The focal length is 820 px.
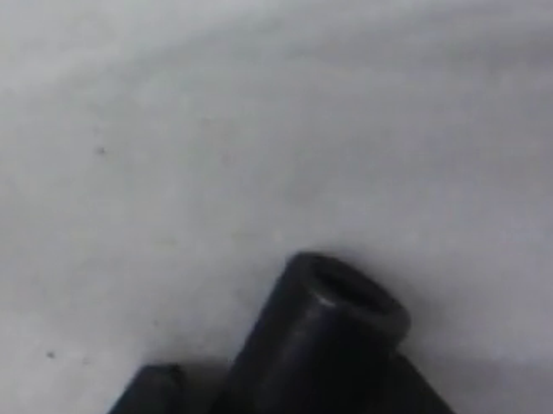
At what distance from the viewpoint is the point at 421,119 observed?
0.11 m

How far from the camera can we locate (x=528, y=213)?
11.4 centimetres

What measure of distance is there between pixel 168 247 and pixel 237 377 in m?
0.02

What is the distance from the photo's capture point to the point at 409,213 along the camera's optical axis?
114 mm

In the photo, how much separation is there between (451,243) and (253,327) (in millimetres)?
30

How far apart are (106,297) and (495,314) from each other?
55mm

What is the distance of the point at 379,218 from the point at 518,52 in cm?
2.9

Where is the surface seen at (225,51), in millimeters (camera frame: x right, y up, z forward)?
(-7, 20, 107)

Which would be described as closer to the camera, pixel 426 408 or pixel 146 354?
pixel 426 408

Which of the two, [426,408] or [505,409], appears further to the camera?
[505,409]

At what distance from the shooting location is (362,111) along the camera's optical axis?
0.359 ft

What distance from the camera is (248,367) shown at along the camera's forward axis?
0.350ft

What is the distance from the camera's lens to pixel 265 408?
0.10 metres

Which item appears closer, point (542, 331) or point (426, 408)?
point (426, 408)

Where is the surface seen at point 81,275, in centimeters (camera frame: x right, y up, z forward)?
(-2.7, -1.0, 11.6)

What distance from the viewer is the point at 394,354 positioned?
11.6 centimetres

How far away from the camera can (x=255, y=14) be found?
0.345 feet

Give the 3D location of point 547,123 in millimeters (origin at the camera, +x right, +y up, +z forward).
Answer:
(36, 11, 110)

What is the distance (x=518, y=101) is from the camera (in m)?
0.11

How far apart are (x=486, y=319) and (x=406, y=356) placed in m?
0.01
